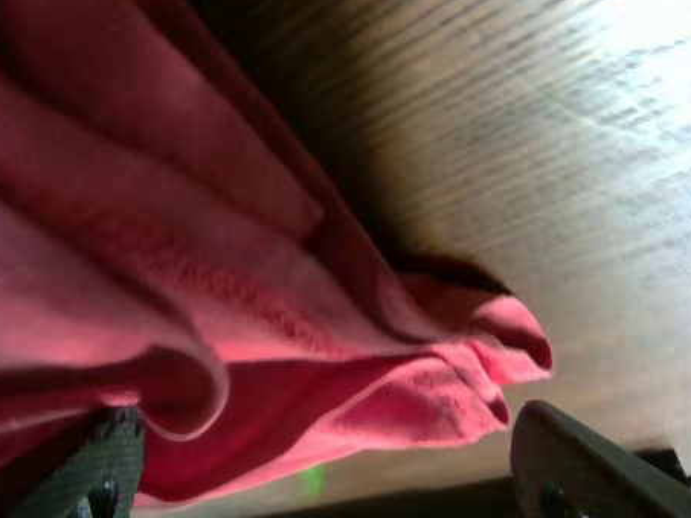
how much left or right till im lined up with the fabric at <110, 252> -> 1.3 inches left
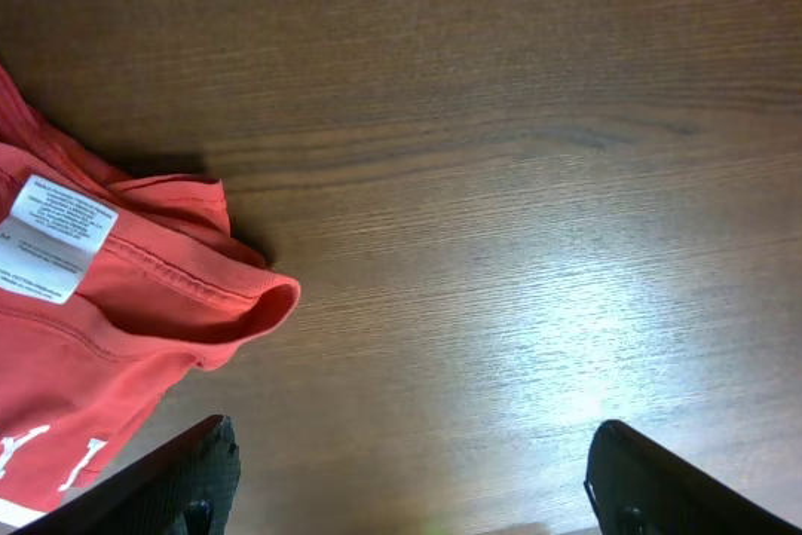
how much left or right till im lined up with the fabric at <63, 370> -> 6.9 inches left
